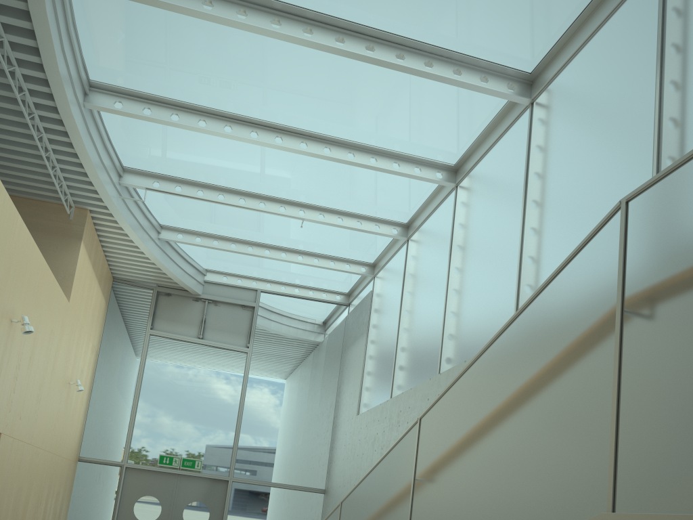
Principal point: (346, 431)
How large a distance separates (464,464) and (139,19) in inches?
216

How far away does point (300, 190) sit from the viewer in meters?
8.30

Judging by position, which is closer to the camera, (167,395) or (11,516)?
(11,516)

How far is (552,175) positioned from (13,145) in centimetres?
611

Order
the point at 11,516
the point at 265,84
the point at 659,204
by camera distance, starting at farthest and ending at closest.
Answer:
the point at 11,516
the point at 265,84
the point at 659,204

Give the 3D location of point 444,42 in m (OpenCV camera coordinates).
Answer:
(0.93, -3.70, 5.46)

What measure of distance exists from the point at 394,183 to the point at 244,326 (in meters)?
4.89

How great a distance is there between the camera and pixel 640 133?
13.8ft

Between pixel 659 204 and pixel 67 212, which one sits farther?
pixel 67 212

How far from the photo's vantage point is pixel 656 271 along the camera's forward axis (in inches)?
65.5

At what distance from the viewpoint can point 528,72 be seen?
227 inches

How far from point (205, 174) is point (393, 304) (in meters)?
3.41

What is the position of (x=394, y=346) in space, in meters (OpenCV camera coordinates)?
(0.75, -1.34, 8.96)

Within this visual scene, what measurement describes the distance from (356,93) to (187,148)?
248cm

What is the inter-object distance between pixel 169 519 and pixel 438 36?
8797mm

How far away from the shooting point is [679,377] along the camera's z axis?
152 centimetres

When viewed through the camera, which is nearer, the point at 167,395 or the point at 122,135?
the point at 122,135

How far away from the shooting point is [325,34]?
17.5ft

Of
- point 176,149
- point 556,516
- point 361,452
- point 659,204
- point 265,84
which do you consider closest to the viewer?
point 659,204

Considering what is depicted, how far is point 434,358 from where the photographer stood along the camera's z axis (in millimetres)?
7344

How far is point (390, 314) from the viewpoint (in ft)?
30.9

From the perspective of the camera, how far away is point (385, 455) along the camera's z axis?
3.71 m

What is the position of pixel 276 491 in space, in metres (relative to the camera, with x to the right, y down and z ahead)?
(-1.40, 1.18, 11.52)
